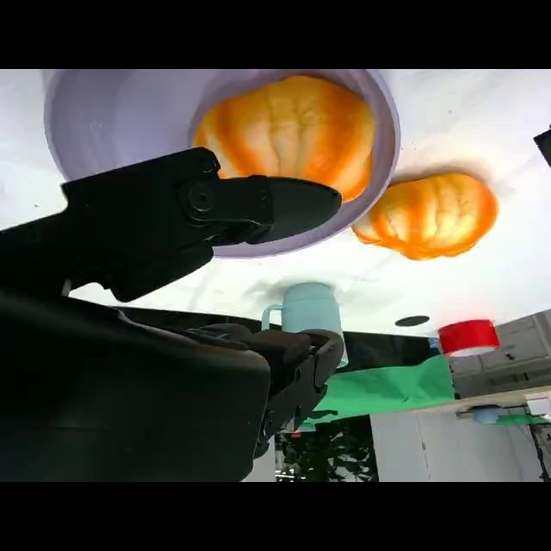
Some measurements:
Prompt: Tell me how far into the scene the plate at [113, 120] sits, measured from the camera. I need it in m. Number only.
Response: 0.189

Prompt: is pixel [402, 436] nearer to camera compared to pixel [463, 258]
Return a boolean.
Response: False

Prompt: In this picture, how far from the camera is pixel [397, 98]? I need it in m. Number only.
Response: 0.196

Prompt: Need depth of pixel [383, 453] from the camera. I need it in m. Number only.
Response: 2.442

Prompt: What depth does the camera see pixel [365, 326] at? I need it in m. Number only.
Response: 0.598

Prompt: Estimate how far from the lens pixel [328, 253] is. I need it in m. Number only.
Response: 0.356

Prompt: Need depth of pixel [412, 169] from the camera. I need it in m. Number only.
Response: 0.251

